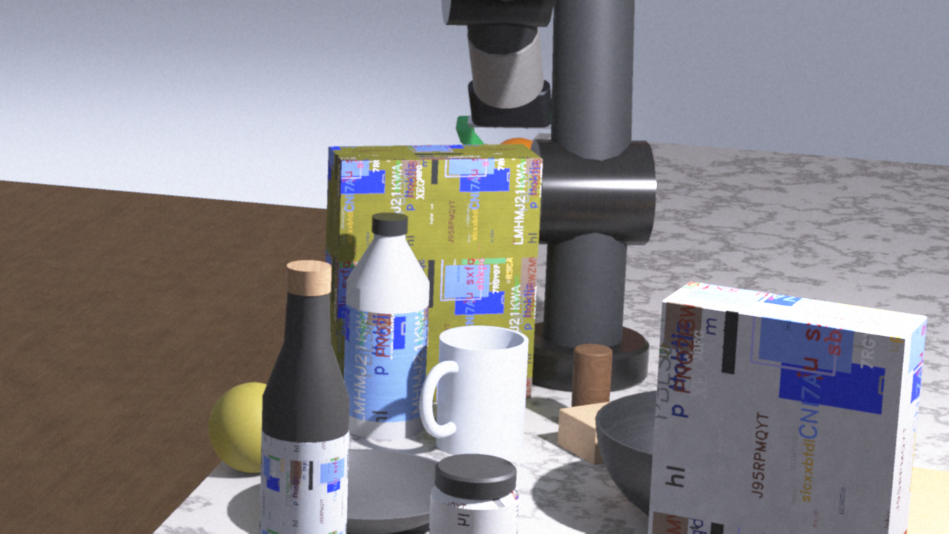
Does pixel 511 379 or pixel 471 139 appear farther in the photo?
pixel 471 139

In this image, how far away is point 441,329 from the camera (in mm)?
2080

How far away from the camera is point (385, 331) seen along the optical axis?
1.971 m

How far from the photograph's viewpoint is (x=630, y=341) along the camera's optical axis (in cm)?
217.9

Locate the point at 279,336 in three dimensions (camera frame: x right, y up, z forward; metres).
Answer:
(-0.432, -0.154, 5.333)

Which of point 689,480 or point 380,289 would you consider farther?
point 380,289

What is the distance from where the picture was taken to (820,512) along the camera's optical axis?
1574 millimetres

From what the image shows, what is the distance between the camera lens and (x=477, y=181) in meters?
2.054

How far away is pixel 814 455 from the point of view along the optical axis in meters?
1.566

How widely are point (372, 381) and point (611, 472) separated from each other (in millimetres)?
264

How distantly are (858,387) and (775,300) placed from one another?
0.089 m

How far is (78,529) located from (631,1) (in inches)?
90.36

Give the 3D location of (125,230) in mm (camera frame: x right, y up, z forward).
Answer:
(-901, 95, 6210)

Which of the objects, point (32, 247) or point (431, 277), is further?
point (32, 247)

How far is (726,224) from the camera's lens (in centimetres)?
278.9

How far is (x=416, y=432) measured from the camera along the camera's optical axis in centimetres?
200.9

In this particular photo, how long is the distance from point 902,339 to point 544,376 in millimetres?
655
